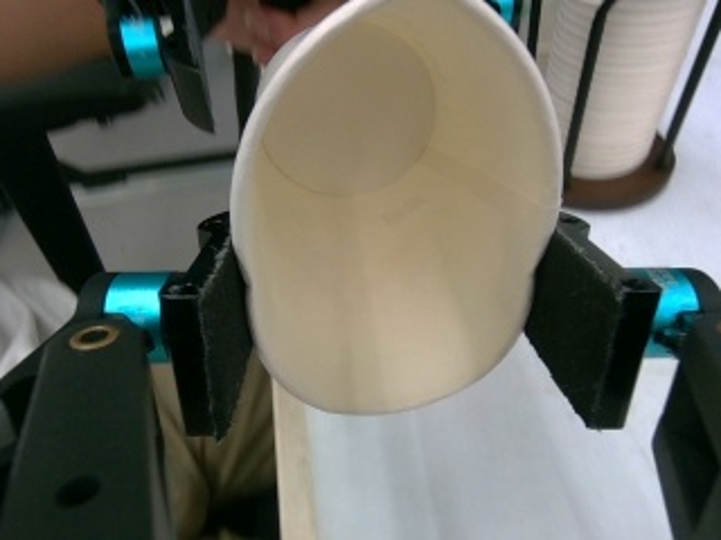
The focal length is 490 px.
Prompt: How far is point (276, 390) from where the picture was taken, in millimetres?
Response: Approximately 250 mm.

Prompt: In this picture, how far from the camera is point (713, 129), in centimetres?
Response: Approximately 36.0 cm.

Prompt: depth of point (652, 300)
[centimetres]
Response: Approximately 7.4 cm.

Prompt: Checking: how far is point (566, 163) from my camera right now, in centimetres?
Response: Approximately 30.5 cm.

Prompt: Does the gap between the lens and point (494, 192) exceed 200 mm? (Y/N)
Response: N.

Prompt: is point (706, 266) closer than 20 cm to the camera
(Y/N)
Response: N.

